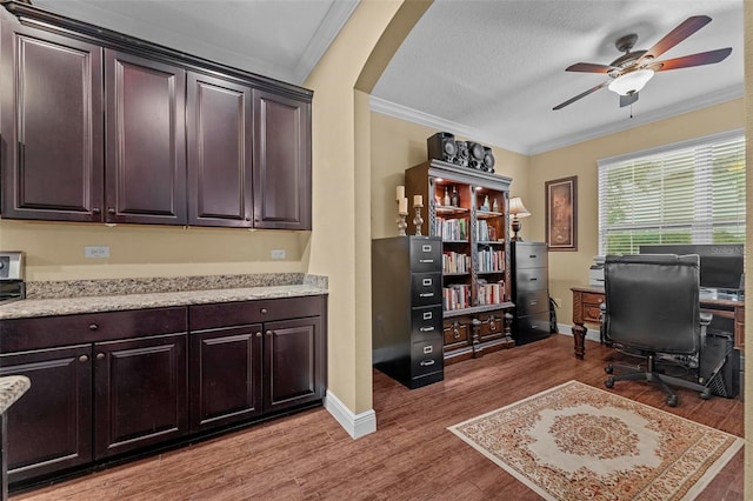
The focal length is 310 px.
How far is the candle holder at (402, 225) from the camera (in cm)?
310.4
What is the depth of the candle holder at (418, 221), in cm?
311.9
